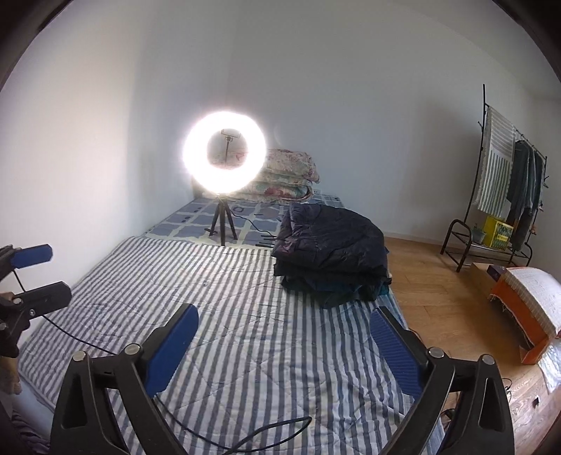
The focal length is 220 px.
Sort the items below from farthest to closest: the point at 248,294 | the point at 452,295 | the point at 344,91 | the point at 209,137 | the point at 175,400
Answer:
the point at 344,91
the point at 452,295
the point at 209,137
the point at 248,294
the point at 175,400

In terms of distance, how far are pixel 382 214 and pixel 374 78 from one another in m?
1.238

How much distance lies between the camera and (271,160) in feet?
4.070

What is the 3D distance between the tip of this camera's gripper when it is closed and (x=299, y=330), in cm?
35.9

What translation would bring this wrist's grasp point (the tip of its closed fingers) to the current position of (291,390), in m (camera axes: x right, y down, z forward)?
(0.016, 0.227, 0.185)

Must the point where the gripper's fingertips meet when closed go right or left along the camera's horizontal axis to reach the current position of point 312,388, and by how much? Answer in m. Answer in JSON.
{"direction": "right", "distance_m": 0.055}

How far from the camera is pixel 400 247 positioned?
1665 millimetres

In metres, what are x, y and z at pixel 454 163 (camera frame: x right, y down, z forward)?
(1.632, -0.734, 1.441)

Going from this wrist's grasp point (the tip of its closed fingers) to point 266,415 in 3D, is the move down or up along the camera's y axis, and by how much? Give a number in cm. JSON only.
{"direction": "down", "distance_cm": 24.7}

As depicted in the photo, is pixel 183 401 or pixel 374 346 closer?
pixel 183 401

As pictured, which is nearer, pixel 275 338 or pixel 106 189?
pixel 275 338

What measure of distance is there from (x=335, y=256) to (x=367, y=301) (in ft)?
0.586

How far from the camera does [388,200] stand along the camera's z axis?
5.679 feet

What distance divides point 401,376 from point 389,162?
6.230ft

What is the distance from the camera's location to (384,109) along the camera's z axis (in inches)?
55.18

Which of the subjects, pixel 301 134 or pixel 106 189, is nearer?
pixel 106 189

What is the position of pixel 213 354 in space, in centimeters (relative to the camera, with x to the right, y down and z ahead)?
(-13.6, 22.5, 37.1)

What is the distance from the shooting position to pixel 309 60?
1.284 m

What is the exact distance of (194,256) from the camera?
2.280 feet

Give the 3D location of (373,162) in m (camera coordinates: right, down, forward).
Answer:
(0.776, -0.667, 1.618)

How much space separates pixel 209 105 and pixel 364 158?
1349 mm

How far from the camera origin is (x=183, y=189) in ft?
4.108

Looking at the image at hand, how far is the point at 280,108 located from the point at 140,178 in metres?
1.235

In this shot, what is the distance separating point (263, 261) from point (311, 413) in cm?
50.4

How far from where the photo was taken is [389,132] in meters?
1.484

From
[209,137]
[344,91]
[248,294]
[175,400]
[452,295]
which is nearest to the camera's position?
[175,400]

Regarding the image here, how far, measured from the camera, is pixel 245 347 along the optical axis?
0.400 meters
